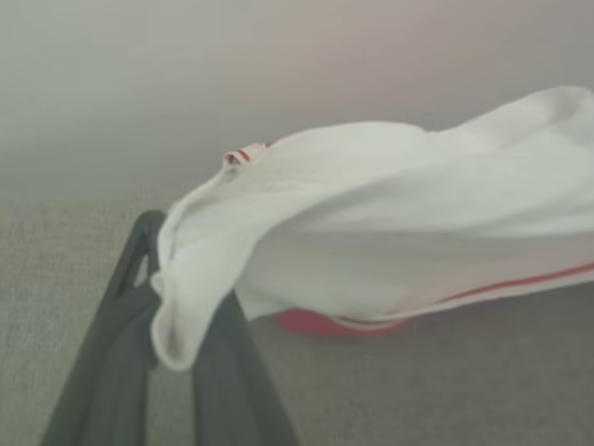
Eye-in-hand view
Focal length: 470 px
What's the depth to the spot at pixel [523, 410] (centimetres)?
Close to 20.3 cm.
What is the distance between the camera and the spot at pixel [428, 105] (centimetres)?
Roughly 38.1 cm from the viewpoint.
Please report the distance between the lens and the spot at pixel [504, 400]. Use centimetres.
About 20.5 cm from the camera.
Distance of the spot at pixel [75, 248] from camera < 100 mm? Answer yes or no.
No
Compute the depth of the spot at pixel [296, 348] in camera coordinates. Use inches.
It's about 7.9 in away.
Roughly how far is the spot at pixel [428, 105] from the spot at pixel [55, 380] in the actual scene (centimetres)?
Roughly 32.2 cm in a straight line.
